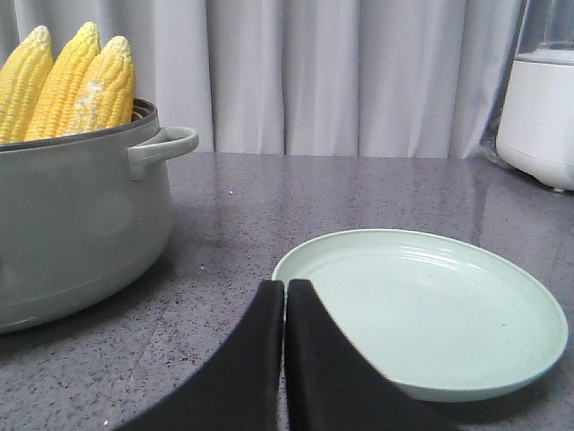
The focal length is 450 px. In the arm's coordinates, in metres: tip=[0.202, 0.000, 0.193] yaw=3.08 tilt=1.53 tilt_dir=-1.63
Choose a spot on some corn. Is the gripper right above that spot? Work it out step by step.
Corn: pixel (27, 67)
Spot straight below the gripper: below the picture
Error right in the picture: about -0.233 m
Error up in the picture: about 0.328 m
Picture right, in the arm's axes = (cos(yaw), sin(yaw)) = (cos(3.08), sin(3.08)) = (-0.998, 0.062)
Picture up, in the arm's axes = (-sin(yaw), cos(yaw)) = (-0.062, -0.998)
Move = error right * picture right + error up * picture up = -0.233 * (-0.998, 0.062) + 0.328 * (-0.062, -0.998) = (0.212, -0.342) m
New position = tip + move = (0.202, 0.000) + (0.212, -0.342) = (0.414, -0.342) m
Distance to move = sqrt(0.212^2 + (-0.342)^2) = 0.402 m
Lined up (within 0.02 m)? 0.402 >= 0.02, so no
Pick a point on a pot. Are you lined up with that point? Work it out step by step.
Pot: pixel (86, 197)
Spot straight below the gripper: below the picture
Error right in the picture: about -0.127 m
Error up in the picture: about 0.170 m
Picture right, in the arm's axes = (cos(yaw), sin(yaw)) = (cos(3.08), sin(3.08)) = (-0.998, 0.062)
Picture up, in the arm's axes = (-sin(yaw), cos(yaw)) = (-0.062, -0.998)
Move = error right * picture right + error up * picture up = -0.127 * (-0.998, 0.062) + 0.170 * (-0.062, -0.998) = (0.116, -0.178) m
New position = tip + move = (0.202, 0.000) + (0.116, -0.178) = (0.318, -0.178) m
Distance to move = sqrt(0.116^2 + (-0.178)^2) = 0.212 m
Lined up (within 0.02 m)? 0.212 >= 0.02, so no
